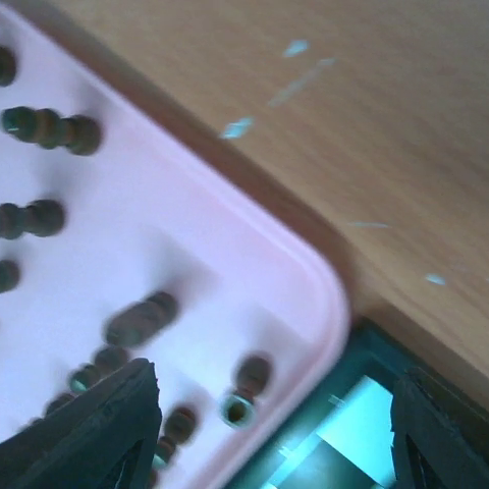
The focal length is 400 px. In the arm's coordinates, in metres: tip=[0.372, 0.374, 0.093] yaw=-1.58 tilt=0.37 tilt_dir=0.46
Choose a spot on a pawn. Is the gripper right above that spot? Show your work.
Pawn: at (42, 126)
Spot straight below the gripper: (310, 304)
Error right in the picture: about -0.092 m
Error up in the picture: about 0.069 m
Picture right, in the arm's axes = (cos(yaw), sin(yaw)) = (cos(-1.58), sin(-1.58)) = (-0.009, -1.000)
Picture up, in the arm's axes = (-sin(yaw), cos(yaw)) = (1.000, -0.009)
Move = error right * picture right + error up * picture up = -0.092 * (-0.009, -1.000) + 0.069 * (1.000, -0.009) = (0.070, 0.091) m
Goal = tip + move = (0.372, 0.374) + (0.070, 0.091) = (0.442, 0.465) m
Distance to move = sqrt(0.070^2 + 0.091^2) = 0.115 m
Lined up (within 0.02 m)? 0.115 >= 0.02, so no
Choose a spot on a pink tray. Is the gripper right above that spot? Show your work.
Pink tray: at (157, 221)
Spot straight below the gripper: (310, 304)
Error right in the picture: about -0.066 m
Error up in the picture: about 0.033 m
Picture right, in the arm's axes = (cos(yaw), sin(yaw)) = (cos(-1.58), sin(-1.58)) = (-0.009, -1.000)
Picture up, in the arm's axes = (-sin(yaw), cos(yaw)) = (1.000, -0.009)
Move = error right * picture right + error up * picture up = -0.066 * (-0.009, -1.000) + 0.033 * (1.000, -0.009) = (0.034, 0.066) m
Goal = tip + move = (0.372, 0.374) + (0.034, 0.066) = (0.406, 0.440) m
Distance to move = sqrt(0.034^2 + 0.066^2) = 0.074 m
Lined up (within 0.02 m)? 0.074 >= 0.02, so no
